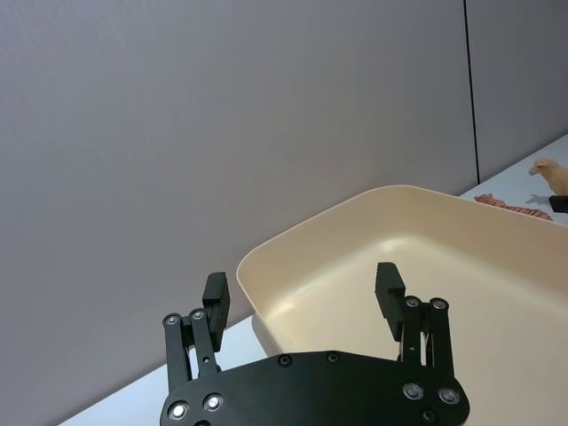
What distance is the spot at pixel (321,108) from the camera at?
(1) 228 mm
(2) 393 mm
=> (2) 393 mm
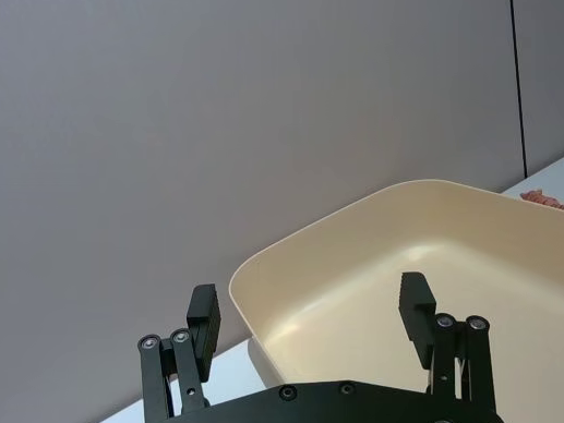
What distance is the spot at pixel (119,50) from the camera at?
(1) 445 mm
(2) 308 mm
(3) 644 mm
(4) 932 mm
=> (2) 308 mm
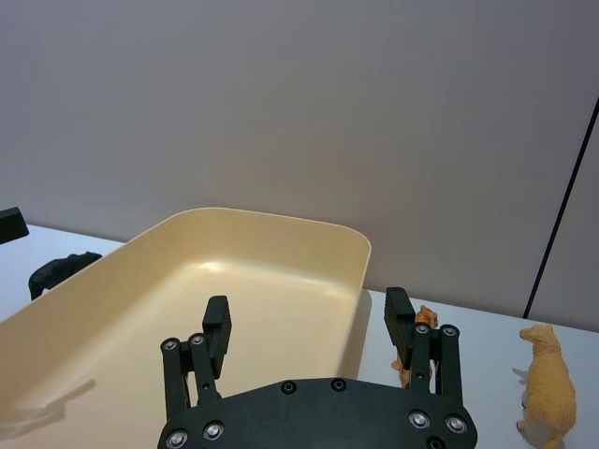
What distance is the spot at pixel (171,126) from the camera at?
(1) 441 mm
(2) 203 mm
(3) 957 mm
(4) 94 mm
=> (1) 441 mm
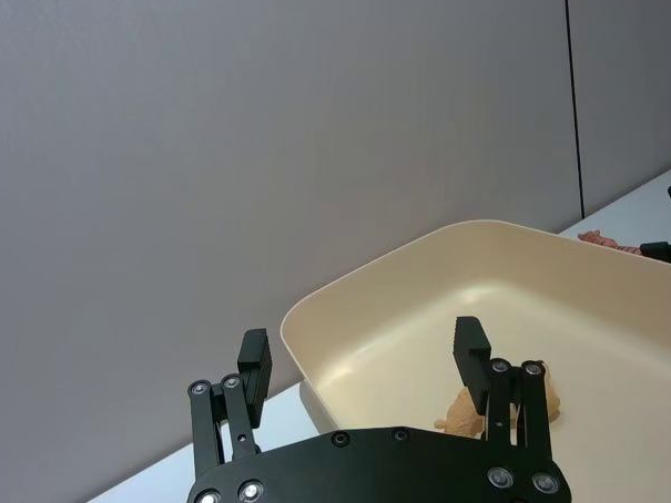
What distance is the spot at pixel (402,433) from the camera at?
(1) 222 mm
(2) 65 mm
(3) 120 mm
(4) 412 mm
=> (3) 120 mm
